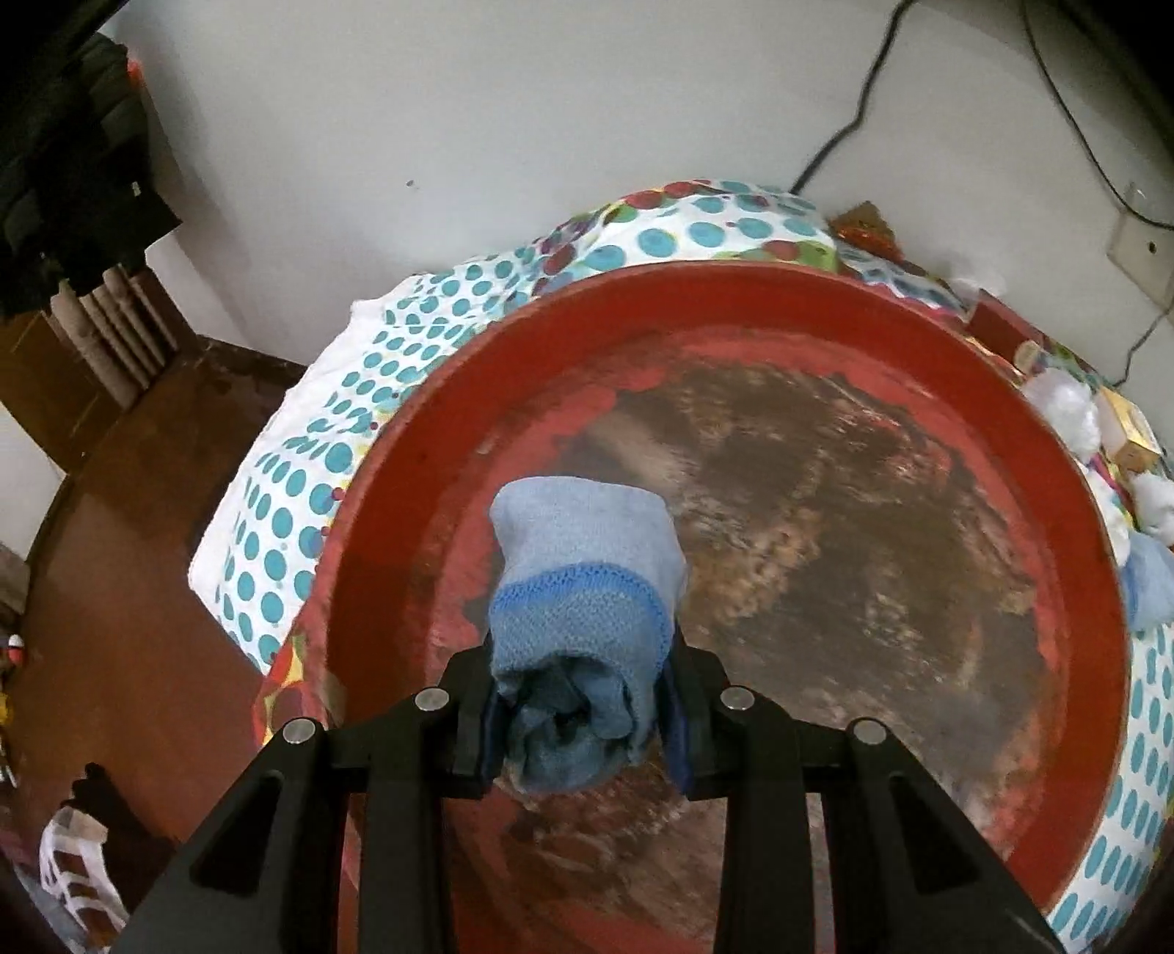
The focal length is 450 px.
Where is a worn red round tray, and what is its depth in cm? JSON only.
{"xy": [734, 301], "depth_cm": 20.4}
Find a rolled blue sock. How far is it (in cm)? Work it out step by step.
Pixel: (580, 580)
Edges: (487, 633), (673, 638)
Apparent size = sqrt((673 - 487)^2 + (638 - 633)^2) = 186 px
Real size: about 3.8 cm
Distance = focal length * real size / apparent size = 450 * 3.8 / 186 = 9.2 cm
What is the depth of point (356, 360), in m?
0.467
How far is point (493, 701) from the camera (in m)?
0.080
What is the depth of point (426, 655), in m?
0.141
